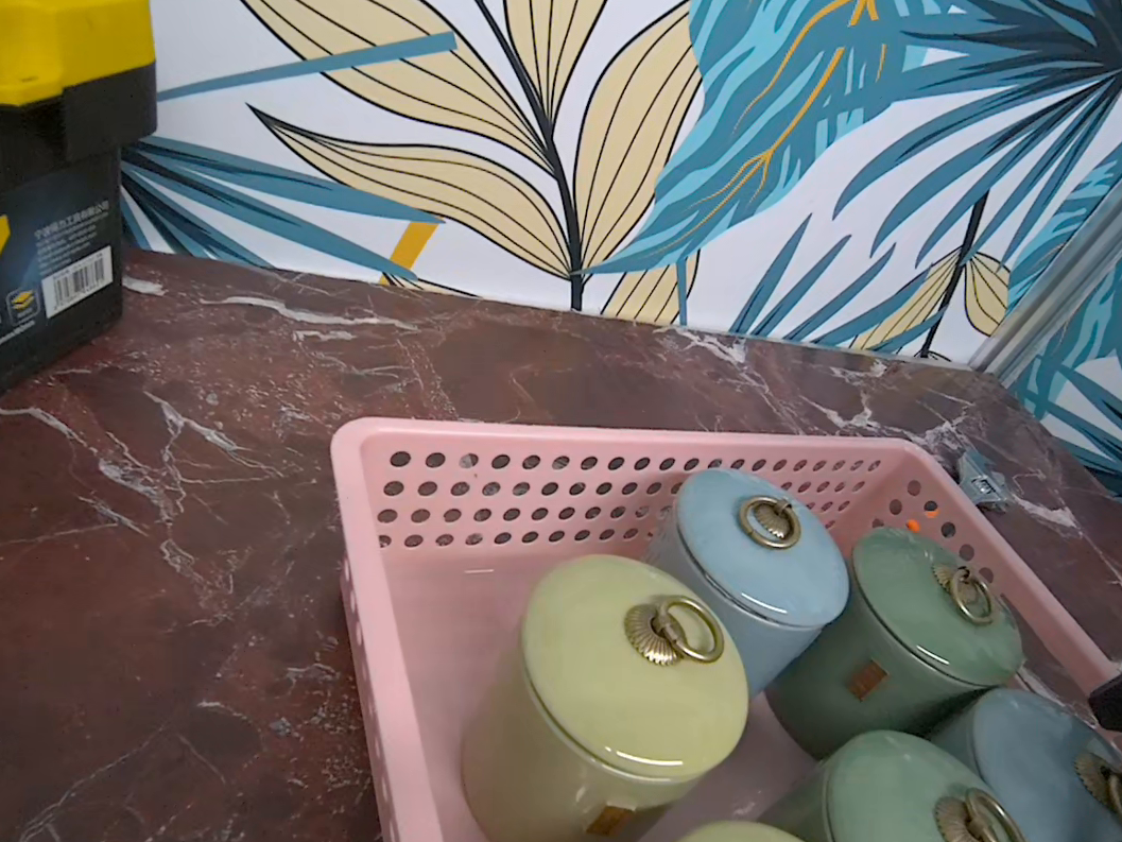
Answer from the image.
[request] For my lab report, what is the width of the olive-green tea canister located at 609,718?
(1) 3.3 cm (2) 6.8 cm (3) 0.8 cm (4) 1.6 cm
[reply] 2
[request] how big is the olive-green tea canister located at 609,718 lengthwise
(1) 11.2 cm (2) 21.5 cm
[reply] 1
